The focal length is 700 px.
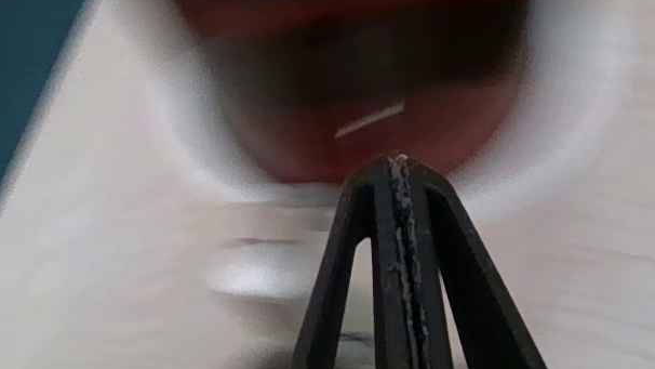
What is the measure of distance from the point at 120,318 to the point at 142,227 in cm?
8.1

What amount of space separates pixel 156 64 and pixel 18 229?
0.201 metres

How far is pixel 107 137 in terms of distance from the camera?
647mm

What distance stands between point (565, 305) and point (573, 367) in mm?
45

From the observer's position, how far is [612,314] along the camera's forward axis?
0.481 meters

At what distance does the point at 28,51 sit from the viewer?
117.3cm

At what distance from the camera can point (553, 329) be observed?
482mm

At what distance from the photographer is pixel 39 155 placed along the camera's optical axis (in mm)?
646

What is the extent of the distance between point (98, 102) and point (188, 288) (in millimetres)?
228

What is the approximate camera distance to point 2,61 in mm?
1174

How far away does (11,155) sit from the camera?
1060 millimetres

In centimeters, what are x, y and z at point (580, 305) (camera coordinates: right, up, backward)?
(17.9, -8.6, -48.7)

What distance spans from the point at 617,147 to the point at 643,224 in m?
0.068

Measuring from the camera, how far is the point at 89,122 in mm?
660

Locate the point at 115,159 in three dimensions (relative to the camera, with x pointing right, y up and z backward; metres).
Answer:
(-0.195, 0.022, -0.634)

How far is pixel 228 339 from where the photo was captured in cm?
52.8

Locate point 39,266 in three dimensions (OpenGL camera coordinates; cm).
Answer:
(-24.7, -7.1, -58.9)
